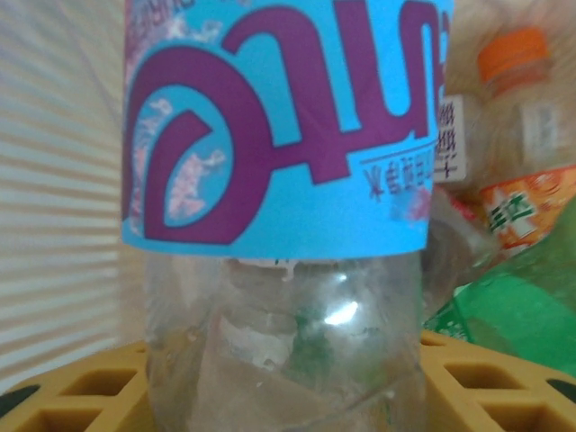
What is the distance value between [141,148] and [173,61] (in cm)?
1.6

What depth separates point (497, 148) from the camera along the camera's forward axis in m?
0.201

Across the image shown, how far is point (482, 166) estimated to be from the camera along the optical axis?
0.210 meters

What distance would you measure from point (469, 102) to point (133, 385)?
0.750 feet

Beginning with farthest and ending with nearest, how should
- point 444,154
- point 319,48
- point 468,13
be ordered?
point 444,154, point 468,13, point 319,48

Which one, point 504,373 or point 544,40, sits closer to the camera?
point 504,373

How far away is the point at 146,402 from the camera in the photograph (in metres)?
0.062

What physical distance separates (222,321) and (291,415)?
1.9 centimetres

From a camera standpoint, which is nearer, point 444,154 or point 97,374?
point 97,374

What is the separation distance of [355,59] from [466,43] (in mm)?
176

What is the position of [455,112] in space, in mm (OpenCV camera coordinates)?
(107, -63, 218)

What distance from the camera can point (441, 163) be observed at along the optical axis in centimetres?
22.7

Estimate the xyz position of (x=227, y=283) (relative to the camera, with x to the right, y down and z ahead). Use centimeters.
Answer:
(-1.0, 1.2, 6.2)

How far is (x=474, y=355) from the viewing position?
72mm

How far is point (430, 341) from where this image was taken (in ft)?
0.262

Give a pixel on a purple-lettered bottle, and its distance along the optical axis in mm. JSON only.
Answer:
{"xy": [279, 135], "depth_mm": 54}

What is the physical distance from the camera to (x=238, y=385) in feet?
0.193

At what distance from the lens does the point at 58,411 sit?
0.058m
